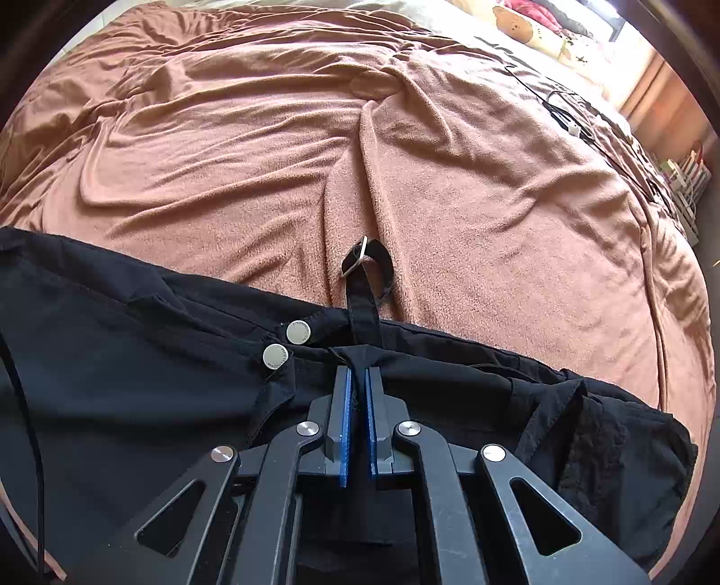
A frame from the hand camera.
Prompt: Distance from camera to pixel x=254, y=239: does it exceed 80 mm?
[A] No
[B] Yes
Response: [B] Yes

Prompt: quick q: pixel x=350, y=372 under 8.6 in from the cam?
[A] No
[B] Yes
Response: [B] Yes

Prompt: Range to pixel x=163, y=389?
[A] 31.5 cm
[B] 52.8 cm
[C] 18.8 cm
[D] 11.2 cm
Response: [D] 11.2 cm

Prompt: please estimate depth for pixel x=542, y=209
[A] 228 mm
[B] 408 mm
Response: [A] 228 mm

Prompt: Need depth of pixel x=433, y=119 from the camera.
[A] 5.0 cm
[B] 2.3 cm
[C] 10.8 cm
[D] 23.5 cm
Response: [D] 23.5 cm

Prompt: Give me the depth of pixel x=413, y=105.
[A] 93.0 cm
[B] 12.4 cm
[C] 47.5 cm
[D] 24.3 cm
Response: [D] 24.3 cm

